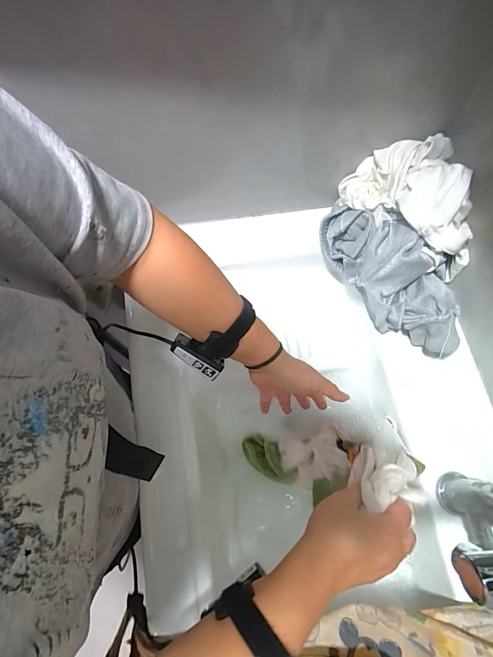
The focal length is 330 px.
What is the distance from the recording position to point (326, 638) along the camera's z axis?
37.2 centimetres

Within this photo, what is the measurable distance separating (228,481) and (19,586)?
15.21 inches

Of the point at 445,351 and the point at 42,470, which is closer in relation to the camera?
the point at 42,470

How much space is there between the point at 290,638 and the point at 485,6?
1.816 ft

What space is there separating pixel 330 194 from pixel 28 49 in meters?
0.402

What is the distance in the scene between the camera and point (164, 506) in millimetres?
430

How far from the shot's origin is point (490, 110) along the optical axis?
44.1 cm

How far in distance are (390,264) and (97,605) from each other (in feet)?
2.350

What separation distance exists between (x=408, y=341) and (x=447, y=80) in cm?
33.8

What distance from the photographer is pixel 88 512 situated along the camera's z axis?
0.228 meters

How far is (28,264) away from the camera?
0.215 m

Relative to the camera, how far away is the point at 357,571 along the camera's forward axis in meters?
0.289

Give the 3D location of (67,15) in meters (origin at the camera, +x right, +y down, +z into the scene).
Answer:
(-0.137, -0.239, 0.256)

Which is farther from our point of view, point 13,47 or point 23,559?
point 13,47

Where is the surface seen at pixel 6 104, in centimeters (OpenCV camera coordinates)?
(-14.8, -13.9, 20.6)

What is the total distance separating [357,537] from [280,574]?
0.075 m

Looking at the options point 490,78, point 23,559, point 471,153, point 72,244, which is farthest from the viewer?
point 471,153

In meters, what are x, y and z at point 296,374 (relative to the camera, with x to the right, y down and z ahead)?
(0.060, 0.056, 0.404)

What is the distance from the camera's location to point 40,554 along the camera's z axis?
176mm

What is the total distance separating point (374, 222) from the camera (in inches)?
17.40

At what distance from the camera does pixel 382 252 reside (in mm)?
426

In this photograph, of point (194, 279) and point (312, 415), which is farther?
point (312, 415)

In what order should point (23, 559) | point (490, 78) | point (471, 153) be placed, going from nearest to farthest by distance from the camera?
point (23, 559)
point (490, 78)
point (471, 153)
